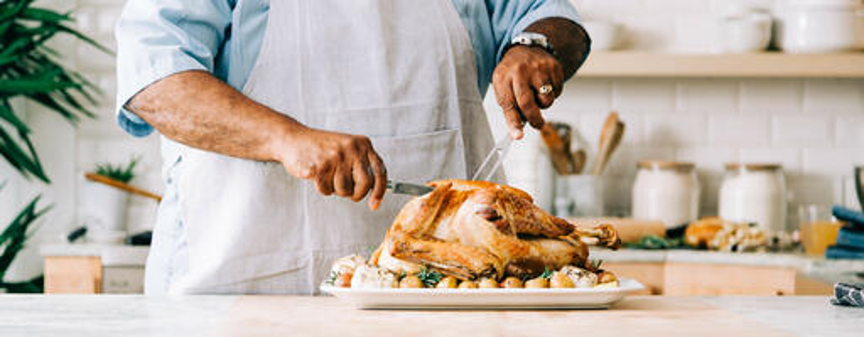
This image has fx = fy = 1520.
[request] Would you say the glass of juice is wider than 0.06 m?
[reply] Yes.
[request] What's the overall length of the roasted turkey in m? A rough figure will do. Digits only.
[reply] 0.3
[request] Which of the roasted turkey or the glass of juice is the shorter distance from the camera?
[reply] roasted turkey
